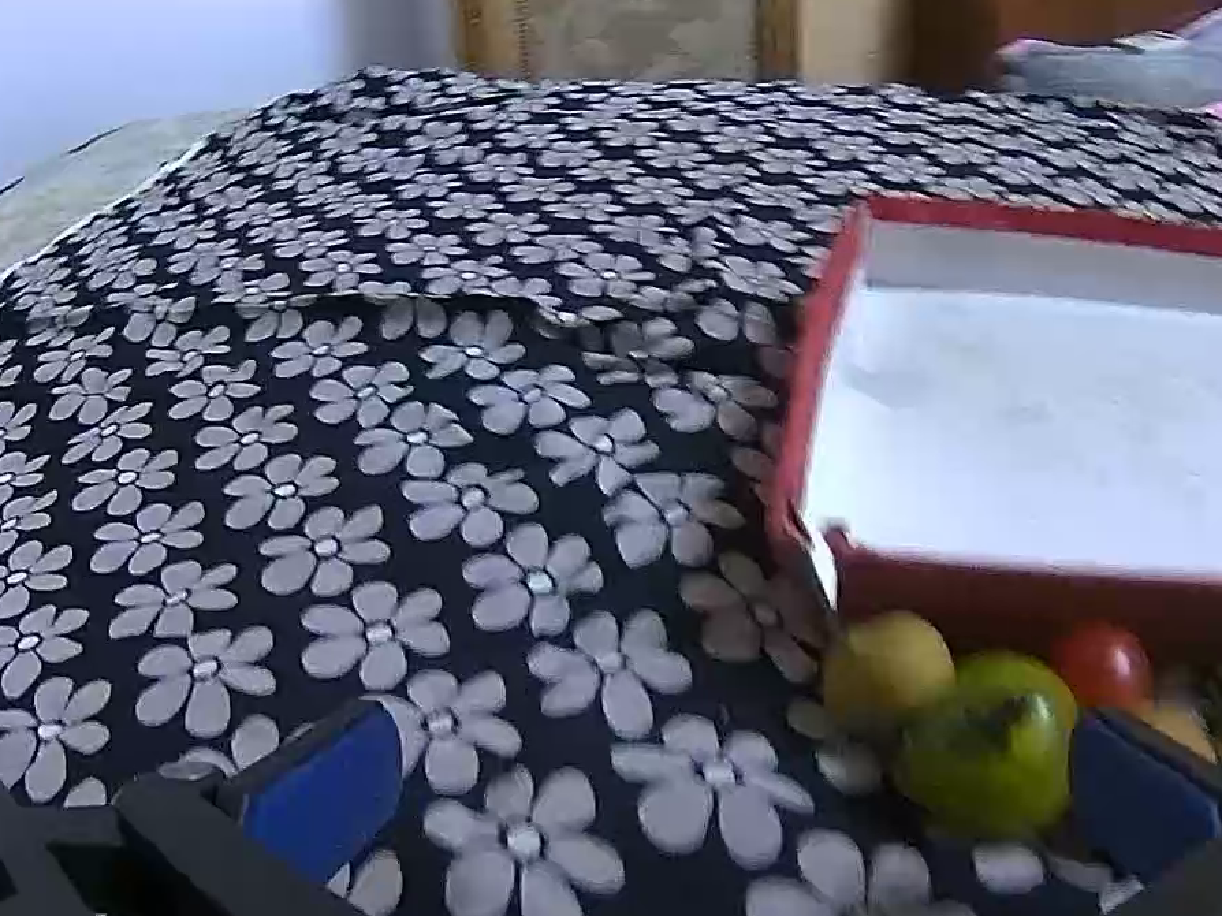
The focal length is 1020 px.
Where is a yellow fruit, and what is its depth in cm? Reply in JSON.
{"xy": [886, 667], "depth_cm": 19.3}
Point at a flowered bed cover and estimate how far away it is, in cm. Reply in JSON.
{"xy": [408, 402], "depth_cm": 31.2}
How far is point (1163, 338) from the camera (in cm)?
33.9
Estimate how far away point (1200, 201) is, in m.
0.481
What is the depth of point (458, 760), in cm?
18.7
